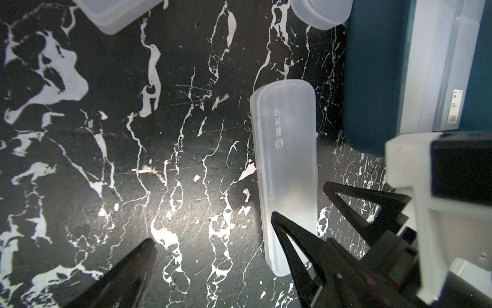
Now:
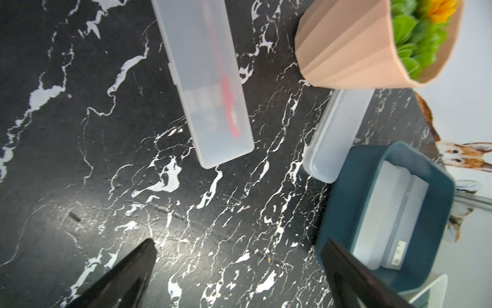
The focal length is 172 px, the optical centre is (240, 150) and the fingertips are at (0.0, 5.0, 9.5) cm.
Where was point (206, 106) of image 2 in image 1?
out of view
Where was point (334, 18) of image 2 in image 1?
out of view
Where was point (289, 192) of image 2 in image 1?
[284, 60]
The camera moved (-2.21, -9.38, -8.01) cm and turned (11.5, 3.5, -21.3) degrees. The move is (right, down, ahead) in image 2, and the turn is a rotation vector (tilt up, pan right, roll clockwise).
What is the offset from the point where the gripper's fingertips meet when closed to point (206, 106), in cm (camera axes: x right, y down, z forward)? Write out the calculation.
In image 1: out of view, so can't triangulate
Depth: about 18.1 cm
Right of the camera: about -3.6 cm
Down from the camera: about -4.3 cm
Offset = (right, down, depth) - fingertips = (-3.6, -4.3, 18.1) - (0.0, 5.0, 9.5) = (-3.6, -9.3, 8.6) cm
Would closing now pinch that exact spot? no
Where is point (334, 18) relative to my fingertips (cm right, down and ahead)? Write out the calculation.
In image 1: out of view, so can't triangulate
Depth: about 17.0 cm
Right of the camera: about 9.3 cm
Down from the camera: about -12.2 cm
Offset = (right, down, depth) - fingertips = (9.3, -12.2, 17.0) - (0.0, 5.0, 9.5) = (9.3, -17.2, 7.5) cm
Would closing now pinch that exact spot? no
